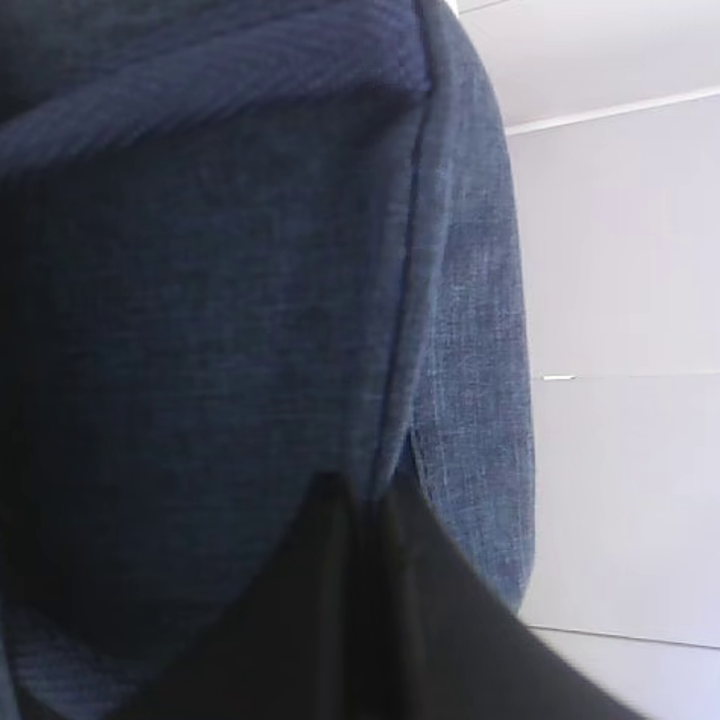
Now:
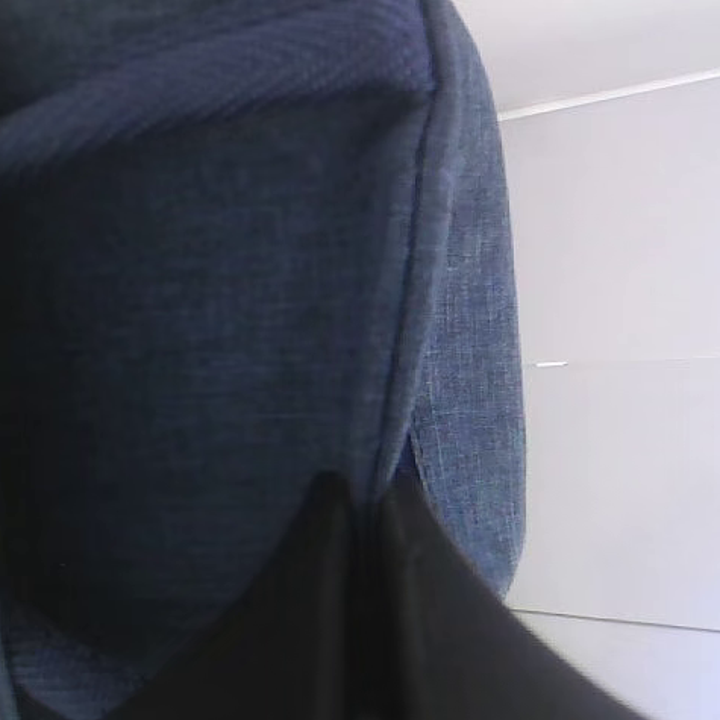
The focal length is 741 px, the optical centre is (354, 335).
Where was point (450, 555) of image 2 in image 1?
on the gripper
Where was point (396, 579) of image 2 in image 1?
on the gripper
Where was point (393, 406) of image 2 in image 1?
moved
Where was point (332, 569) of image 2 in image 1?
on the gripper
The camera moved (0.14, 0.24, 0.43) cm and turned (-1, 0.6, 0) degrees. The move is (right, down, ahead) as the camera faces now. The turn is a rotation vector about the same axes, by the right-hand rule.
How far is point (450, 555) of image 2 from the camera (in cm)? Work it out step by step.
In image 1: it moves with the camera, so can't triangulate
Depth ≈ 9.2 cm
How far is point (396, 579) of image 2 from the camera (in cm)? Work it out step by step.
In image 1: it moves with the camera, so can't triangulate
Depth ≈ 8.8 cm
